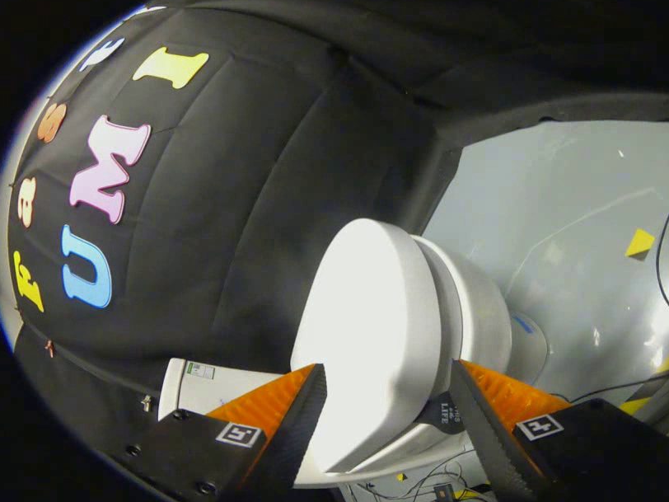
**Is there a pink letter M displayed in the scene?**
Yes, a pink letter M is displayed on the black backdrop.

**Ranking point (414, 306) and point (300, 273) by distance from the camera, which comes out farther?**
point (300, 273)

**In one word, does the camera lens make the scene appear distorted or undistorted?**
Distorted

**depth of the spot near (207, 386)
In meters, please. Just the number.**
0.484

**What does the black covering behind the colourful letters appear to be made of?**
Black fabric

